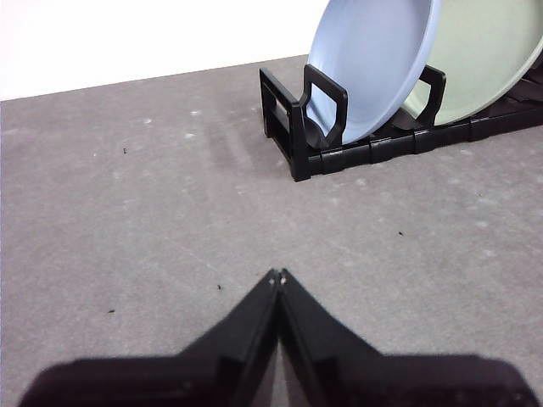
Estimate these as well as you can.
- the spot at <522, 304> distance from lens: 24.2 cm
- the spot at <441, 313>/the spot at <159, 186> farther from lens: the spot at <159, 186>
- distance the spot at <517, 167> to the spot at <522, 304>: 17.5 cm
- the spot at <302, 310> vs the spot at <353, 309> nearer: the spot at <302, 310>
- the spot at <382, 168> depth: 38.6 cm
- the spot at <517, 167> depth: 36.7 cm
